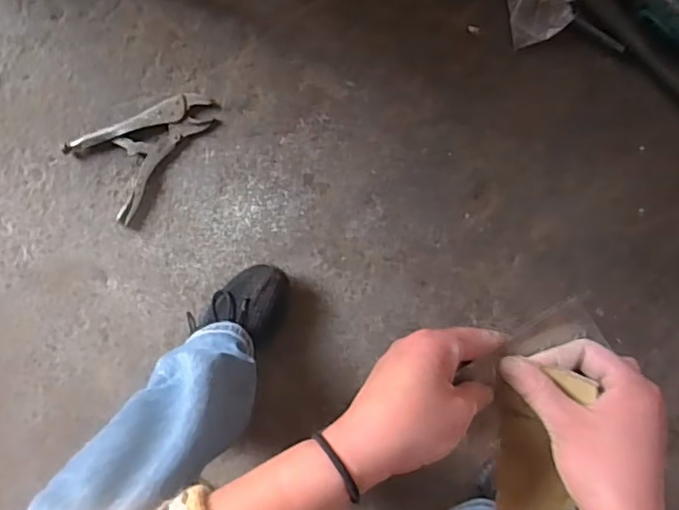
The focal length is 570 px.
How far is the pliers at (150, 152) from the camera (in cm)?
80.0
